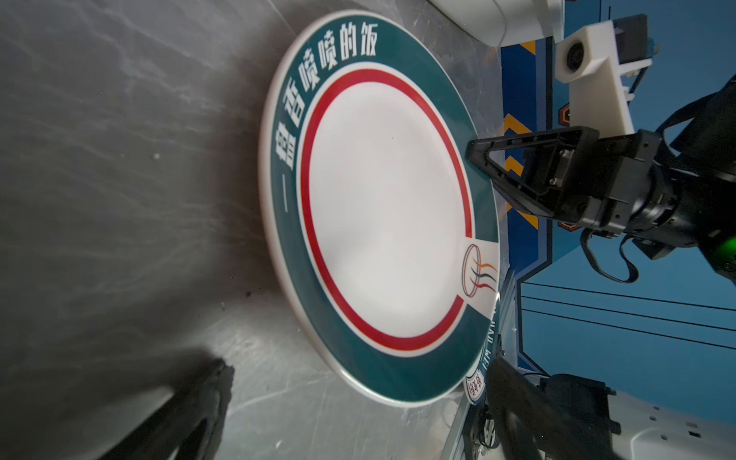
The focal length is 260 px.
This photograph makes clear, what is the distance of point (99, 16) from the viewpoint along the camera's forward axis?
68mm

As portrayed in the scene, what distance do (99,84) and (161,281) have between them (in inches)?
2.17

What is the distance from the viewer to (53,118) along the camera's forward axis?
6.2 centimetres

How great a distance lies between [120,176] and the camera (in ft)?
0.24

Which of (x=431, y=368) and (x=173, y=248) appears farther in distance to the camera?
(x=431, y=368)

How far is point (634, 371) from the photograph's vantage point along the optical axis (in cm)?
59.0

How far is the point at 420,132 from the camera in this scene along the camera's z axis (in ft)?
0.62

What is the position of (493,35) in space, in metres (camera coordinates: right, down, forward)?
(0.146, -0.212, 0.304)

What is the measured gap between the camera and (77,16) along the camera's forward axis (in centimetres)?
6.4

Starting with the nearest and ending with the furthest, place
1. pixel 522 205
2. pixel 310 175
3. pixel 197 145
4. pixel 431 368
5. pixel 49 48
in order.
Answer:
1. pixel 49 48
2. pixel 197 145
3. pixel 310 175
4. pixel 431 368
5. pixel 522 205

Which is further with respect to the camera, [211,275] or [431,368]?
[431,368]

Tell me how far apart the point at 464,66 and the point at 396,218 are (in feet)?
0.81

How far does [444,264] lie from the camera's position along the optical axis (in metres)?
0.20

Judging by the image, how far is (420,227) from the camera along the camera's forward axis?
0.18 m

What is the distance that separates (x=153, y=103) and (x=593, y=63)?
0.28 metres

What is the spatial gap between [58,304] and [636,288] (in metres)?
0.78

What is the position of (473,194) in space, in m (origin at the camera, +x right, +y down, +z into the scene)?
(0.088, -0.028, 0.223)

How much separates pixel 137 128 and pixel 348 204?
87 mm

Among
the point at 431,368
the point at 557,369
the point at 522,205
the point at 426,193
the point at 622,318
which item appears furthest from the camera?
the point at 557,369

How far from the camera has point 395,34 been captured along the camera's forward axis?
0.15 meters

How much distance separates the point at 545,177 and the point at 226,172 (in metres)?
0.23

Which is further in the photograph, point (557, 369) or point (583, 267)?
point (557, 369)

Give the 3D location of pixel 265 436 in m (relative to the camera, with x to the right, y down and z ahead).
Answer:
(-0.045, 0.084, 0.114)
